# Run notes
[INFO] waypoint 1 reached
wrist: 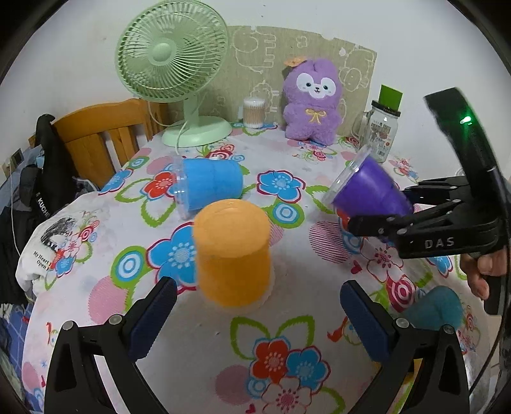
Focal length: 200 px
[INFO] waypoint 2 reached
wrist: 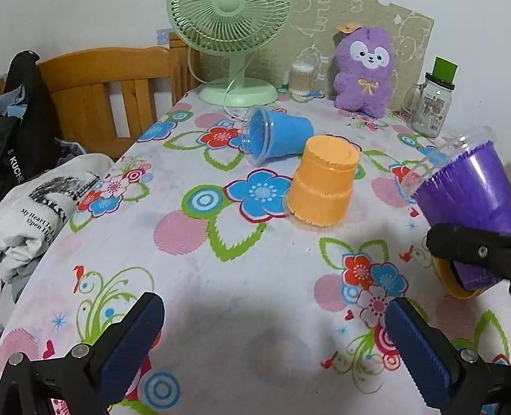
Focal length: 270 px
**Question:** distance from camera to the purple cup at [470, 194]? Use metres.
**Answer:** 0.103 m

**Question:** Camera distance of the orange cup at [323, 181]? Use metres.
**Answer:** 0.234 m

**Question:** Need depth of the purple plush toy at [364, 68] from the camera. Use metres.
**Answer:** 0.476 m

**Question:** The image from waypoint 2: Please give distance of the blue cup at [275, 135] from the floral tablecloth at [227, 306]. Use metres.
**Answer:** 0.206 m

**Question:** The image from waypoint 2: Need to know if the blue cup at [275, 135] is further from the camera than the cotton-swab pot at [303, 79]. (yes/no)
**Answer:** no

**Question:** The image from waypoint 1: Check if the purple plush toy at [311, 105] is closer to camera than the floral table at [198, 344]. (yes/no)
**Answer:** no

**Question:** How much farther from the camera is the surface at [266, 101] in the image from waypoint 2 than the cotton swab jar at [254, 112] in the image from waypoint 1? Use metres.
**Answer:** 0.096 m

